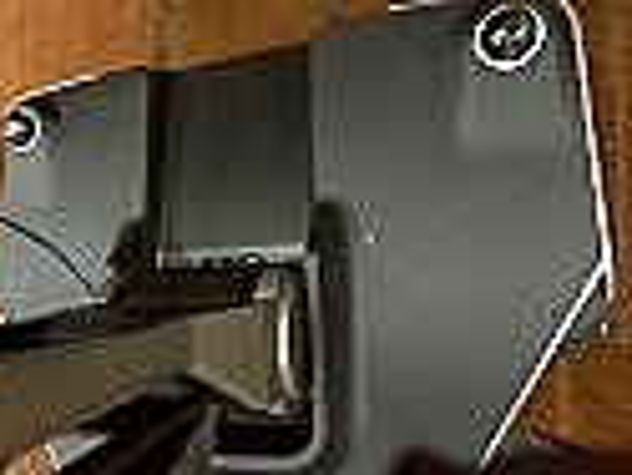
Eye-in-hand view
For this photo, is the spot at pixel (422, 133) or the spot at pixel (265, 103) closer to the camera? the spot at pixel (422, 133)
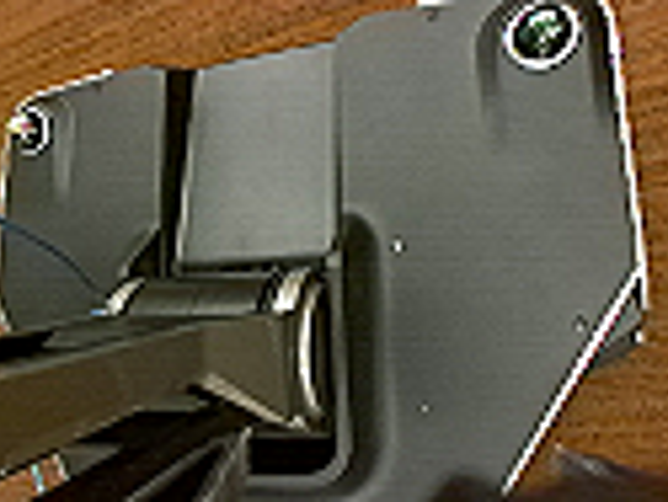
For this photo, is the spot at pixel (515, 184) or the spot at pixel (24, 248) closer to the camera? the spot at pixel (515, 184)
